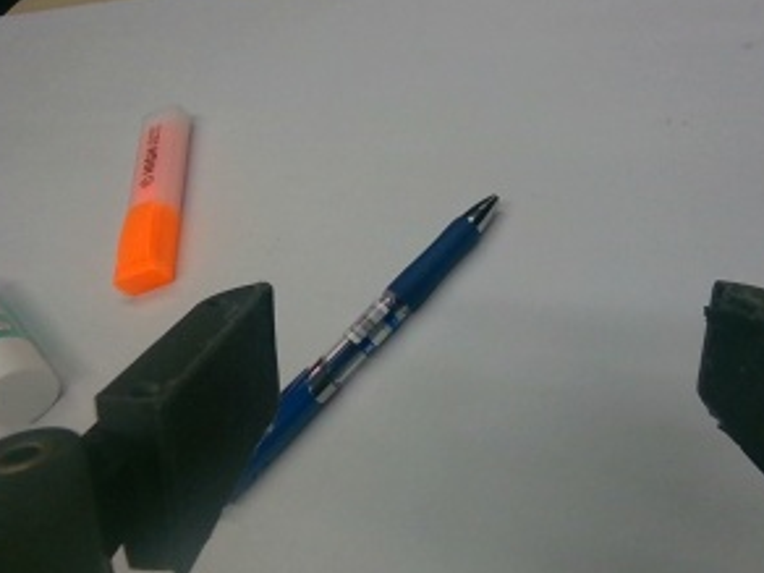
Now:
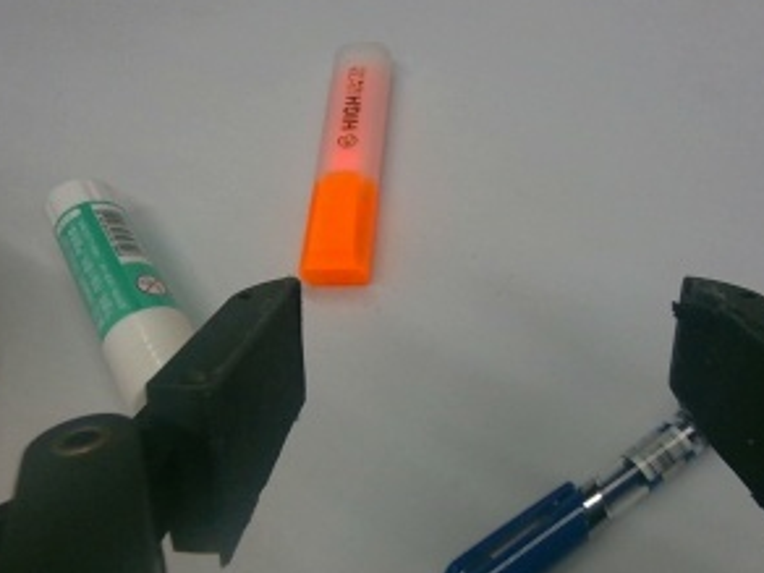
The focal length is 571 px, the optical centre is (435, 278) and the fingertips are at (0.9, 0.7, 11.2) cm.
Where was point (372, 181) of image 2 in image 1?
[169, 206]
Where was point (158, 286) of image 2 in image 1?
[3, 325]
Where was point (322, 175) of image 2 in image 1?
[129, 210]
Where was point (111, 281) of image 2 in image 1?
out of view
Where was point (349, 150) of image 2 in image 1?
[148, 187]
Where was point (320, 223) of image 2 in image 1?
[126, 245]
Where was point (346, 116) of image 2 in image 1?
[146, 164]
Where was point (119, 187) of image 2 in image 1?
out of view
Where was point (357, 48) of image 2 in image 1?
[156, 113]
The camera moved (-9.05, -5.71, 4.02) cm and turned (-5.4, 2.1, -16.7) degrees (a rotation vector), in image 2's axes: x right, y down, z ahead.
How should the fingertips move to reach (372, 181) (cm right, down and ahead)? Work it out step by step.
Match in image 1: (169, 206)
Lens distortion: small
With the camera's turn undone = (169, 206) rotated by (5.4, -2.1, 16.7) degrees = (178, 69)
Parallax in x = 178 - 372 = -194 px
Pixels from centre = 178 - 435 = -257 px
Depth = (focal length * move right - pixels from centre * move ahead) / parallax = (571 * (-9.05) - (-257) * 4.02) / (-194) = (-5167.55 - (-1033.14)) / (-194) = -4134.41 / (-194) = 21.3 cm
Right of the camera = (x - centre x) * depth / focal length = (372 - 435) * 21.3 / 571 = -2.4 cm
Down from the camera = (y - centre y) * depth / focal length = (181 - 278) * 21.3 / 571 = -3.6 cm
From the fingertips = (right, down, depth) - fingertips = (-2.4, -3.6, 21.3) - (0.9, 0.7, 11.2) = (-3.3, -4.3, 10.1) cm
If I closed now, would that point be between the fingertips? no
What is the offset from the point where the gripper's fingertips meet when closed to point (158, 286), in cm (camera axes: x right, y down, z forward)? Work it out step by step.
Match in image 1: (3, 325)
Lens distortion: small
With the camera's turn undone = (3, 325) rotated by (5.4, -2.1, 16.7) degrees = (-21, 139)
Parallax in x = -21 - 158 = -179 px
Pixels from centre = -21 - 435 = -456 px
Depth = (focal length * move right - pixels from centre * move ahead) / parallax = (571 * (-9.05) - (-456) * 4.02) / (-179) = (-5167.55 - (-1833.12)) / (-179) = -3334.43 / (-179) = 18.6 cm
Right of the camera = (x - centre x) * depth / focal length = (158 - 435) * 18.6 / 571 = -9.0 cm
Down from the camera = (y - centre y) * depth / focal length = (286 - 278) * 18.6 / 571 = 0.3 cm
From the fingertips = (right, down, depth) - fingertips = (-9.0, 0.3, 18.6) - (0.9, 0.7, 11.2) = (-9.9, -0.4, 7.4) cm
If I closed now, would that point be between the fingertips? no
